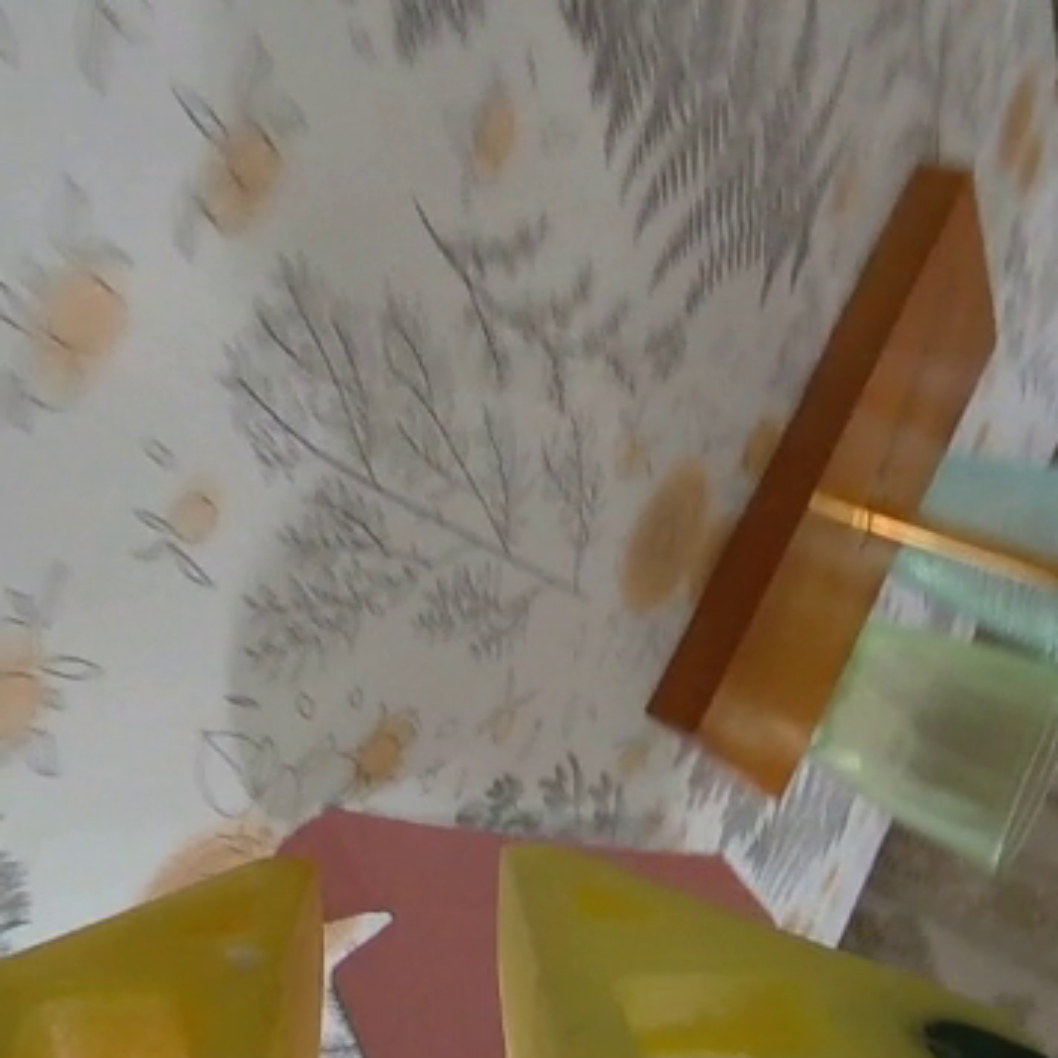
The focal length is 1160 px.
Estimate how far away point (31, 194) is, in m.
0.154
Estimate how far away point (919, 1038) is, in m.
0.062
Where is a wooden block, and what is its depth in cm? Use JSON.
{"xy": [759, 661], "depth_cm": 37.5}
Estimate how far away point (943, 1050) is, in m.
0.060
